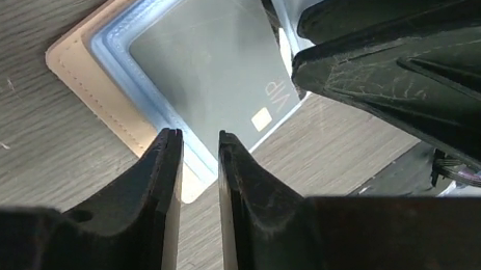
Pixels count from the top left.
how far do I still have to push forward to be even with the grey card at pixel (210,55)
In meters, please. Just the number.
0.024
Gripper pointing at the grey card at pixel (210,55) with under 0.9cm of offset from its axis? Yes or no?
no
